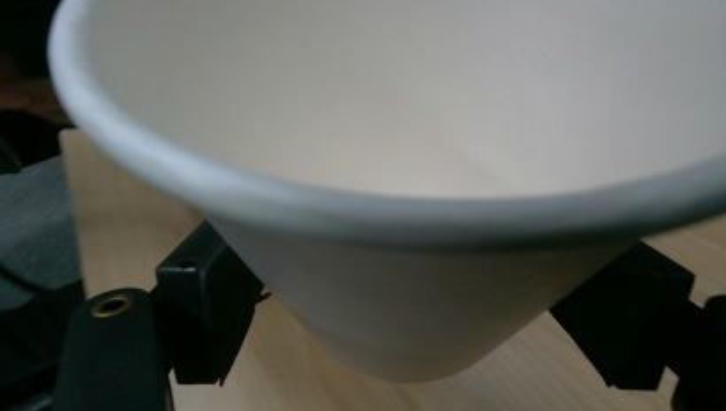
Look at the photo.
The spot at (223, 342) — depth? ~0.070m
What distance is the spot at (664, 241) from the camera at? ~0.290m
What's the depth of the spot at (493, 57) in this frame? ~0.080m
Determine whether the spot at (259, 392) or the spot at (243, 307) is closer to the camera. the spot at (243, 307)
